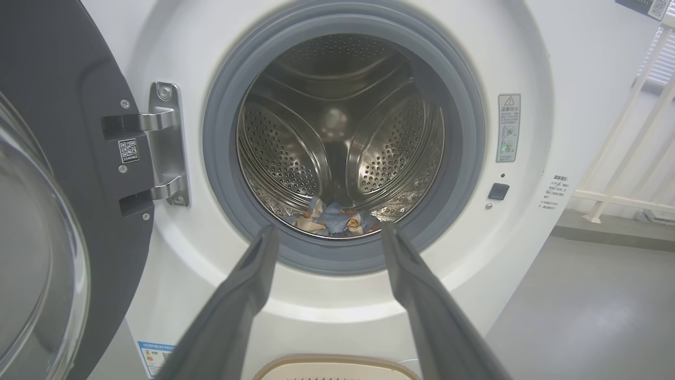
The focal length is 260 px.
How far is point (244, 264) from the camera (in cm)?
8.4
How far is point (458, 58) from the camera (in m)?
0.26
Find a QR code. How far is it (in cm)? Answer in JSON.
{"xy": [127, 144], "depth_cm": 22.2}
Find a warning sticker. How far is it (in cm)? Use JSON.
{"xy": [509, 99], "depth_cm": 28.5}
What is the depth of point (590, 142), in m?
0.29
